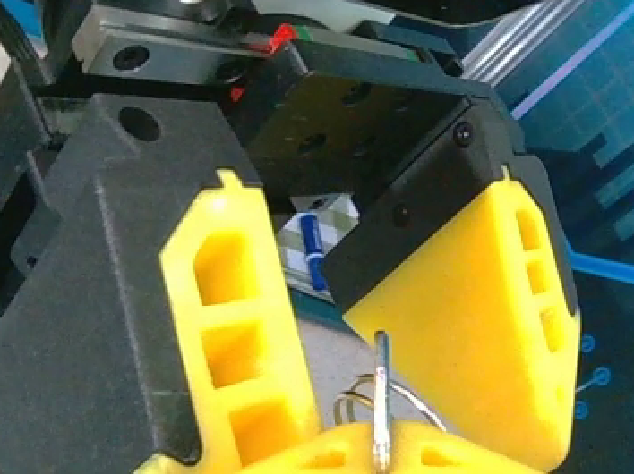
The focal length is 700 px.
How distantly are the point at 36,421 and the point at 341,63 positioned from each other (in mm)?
77

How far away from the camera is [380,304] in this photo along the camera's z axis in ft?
0.579

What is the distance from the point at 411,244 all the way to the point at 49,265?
0.092 meters

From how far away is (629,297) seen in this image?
691 millimetres

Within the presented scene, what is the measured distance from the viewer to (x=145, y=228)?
0.090 m

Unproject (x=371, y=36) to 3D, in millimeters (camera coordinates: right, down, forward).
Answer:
(12, -44, 151)

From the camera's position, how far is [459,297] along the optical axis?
159 mm

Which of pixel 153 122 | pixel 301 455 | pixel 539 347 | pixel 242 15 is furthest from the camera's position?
pixel 539 347

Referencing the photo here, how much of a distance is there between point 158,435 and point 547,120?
2.660 ft

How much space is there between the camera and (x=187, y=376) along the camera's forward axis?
8.8 cm

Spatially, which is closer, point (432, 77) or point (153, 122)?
point (153, 122)

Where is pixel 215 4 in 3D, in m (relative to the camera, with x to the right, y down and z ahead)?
(-0.018, -0.041, 0.122)

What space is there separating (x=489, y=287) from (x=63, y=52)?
0.317 ft

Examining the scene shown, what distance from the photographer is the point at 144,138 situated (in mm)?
103

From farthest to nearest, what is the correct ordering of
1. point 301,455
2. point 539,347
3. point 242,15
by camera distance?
point 539,347
point 242,15
point 301,455

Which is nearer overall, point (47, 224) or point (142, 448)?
point (142, 448)

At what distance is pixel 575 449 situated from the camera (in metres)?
0.703

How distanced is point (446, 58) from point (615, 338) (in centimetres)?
61.1

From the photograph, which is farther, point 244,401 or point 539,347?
point 539,347

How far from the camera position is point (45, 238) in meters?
0.107

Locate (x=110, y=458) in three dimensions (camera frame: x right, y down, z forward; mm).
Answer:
(-25, 27, 89)

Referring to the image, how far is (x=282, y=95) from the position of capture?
0.124 meters
